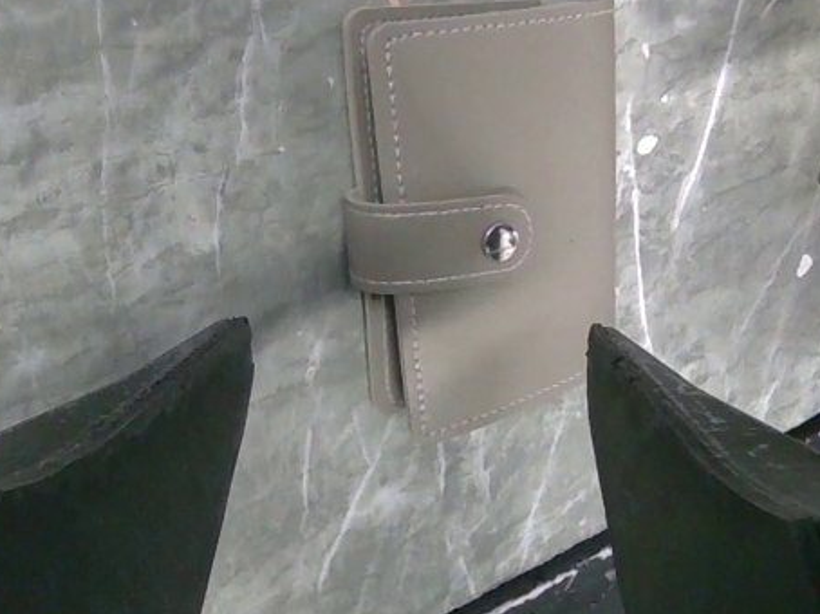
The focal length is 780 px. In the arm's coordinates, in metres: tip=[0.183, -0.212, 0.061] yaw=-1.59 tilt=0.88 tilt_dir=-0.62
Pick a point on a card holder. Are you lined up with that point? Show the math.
Card holder: pixel (481, 80)
Going straight down, the gripper lands at: (307, 283)
Offset right in the picture ≈ 0.033 m
Offset up in the picture ≈ 0.049 m
Picture right, in the arm's axes = (cos(yaw), sin(yaw)) = (cos(-1.59), sin(-1.59)) = (-0.019, -1.000)
Picture up, in the arm's axes = (-sin(yaw), cos(yaw)) = (1.000, -0.019)
Move = offset right × picture right + offset up × picture up = 0.033 × (-0.019, -1.000) + 0.049 × (1.000, -0.019) = (0.048, -0.034) m
Goal = tip + move = (0.183, -0.212) + (0.048, -0.034) = (0.231, -0.246) m
Length of the move = √(0.048² + (-0.034)²) = 0.059 m
Lined up (within 0.02 m)? 0.059 ≥ 0.02, so no
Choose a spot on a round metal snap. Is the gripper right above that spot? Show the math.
Round metal snap: pixel (501, 237)
Going straight down, the gripper lands at: (307, 283)
Offset right in the picture ≈ 0.038 m
Offset up in the picture ≈ 0.012 m
Picture right, in the arm's axes = (cos(yaw), sin(yaw)) = (cos(-1.59), sin(-1.59)) = (-0.019, -1.000)
Picture up, in the arm's axes = (-sin(yaw), cos(yaw)) = (1.000, -0.019)
Move = offset right × picture right + offset up × picture up = 0.038 × (-0.019, -1.000) + 0.012 × (1.000, -0.019) = (0.011, -0.038) m
Goal = tip + move = (0.183, -0.212) + (0.011, -0.038) = (0.194, -0.250) m
Length of the move = √(0.011² + (-0.038)²) = 0.040 m
Lined up (within 0.02 m)? 0.040 ≥ 0.02, so no
